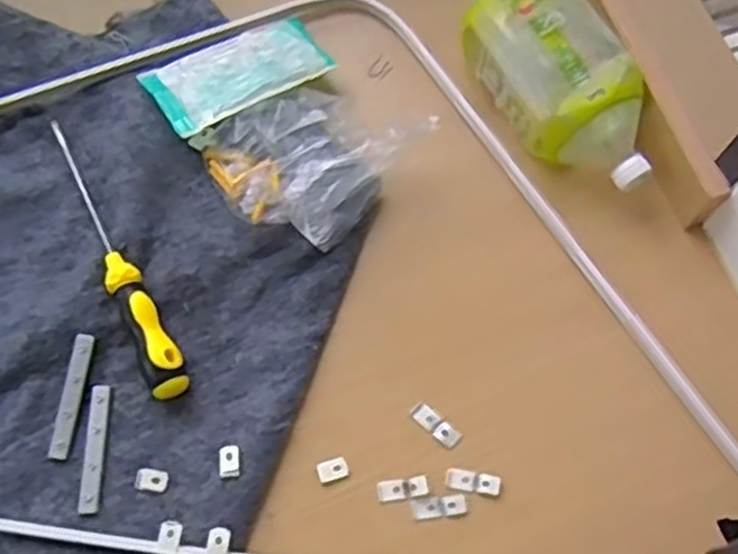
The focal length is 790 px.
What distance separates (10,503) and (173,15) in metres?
0.417

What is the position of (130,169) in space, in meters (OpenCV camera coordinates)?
(-0.191, -0.086, 0.634)

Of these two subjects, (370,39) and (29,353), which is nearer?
(29,353)

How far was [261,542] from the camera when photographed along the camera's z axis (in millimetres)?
572

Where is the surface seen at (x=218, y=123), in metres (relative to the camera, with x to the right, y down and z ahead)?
(-0.121, -0.124, 0.634)

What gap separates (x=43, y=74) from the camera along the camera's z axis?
2.224 feet

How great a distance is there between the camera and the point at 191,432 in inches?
23.23

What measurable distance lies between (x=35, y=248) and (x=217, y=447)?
0.216 meters

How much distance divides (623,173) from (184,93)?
1.180 ft

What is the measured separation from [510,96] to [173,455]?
386mm

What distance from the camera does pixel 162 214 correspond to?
24.96 inches

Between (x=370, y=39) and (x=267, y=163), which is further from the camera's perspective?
(x=370, y=39)

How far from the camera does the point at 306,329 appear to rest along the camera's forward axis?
2.008 ft

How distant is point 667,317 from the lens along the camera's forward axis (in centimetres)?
65.9

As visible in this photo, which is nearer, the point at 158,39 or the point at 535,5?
the point at 535,5

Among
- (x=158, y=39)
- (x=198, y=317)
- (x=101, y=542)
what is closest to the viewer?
(x=101, y=542)

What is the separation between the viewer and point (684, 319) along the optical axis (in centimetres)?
65.1

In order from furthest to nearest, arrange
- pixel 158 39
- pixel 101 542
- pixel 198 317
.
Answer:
pixel 158 39 → pixel 198 317 → pixel 101 542

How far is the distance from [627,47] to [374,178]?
0.234m

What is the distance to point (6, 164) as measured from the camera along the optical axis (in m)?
0.639

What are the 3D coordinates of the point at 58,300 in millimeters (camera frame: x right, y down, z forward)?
(-237, 18, 605)

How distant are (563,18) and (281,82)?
0.232m

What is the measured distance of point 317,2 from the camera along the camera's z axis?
0.698 meters
